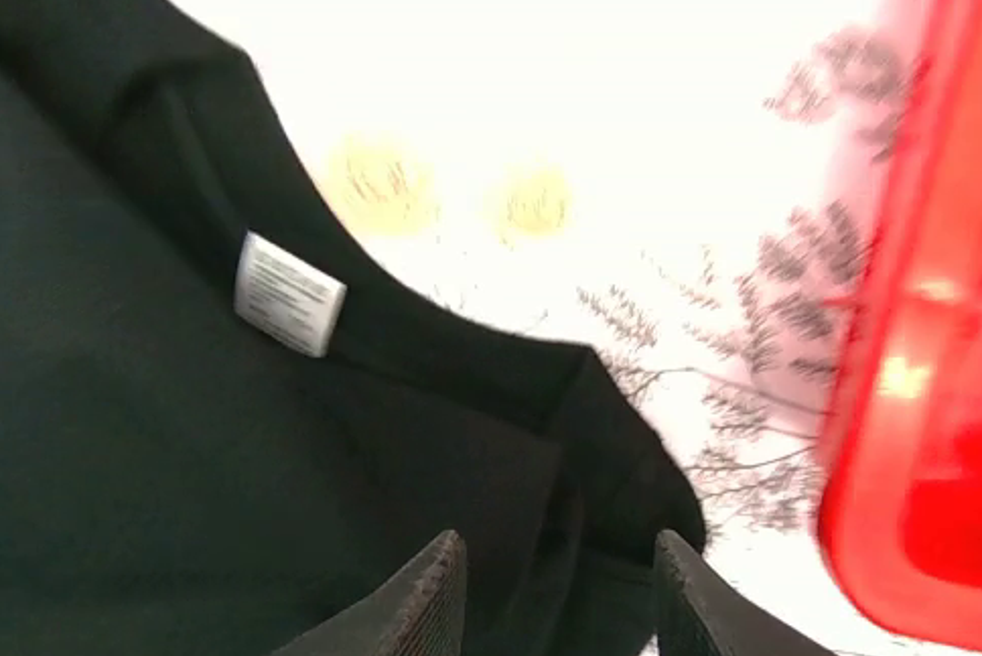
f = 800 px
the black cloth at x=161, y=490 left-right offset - 4 in left
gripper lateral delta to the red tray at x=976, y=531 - 4 in right
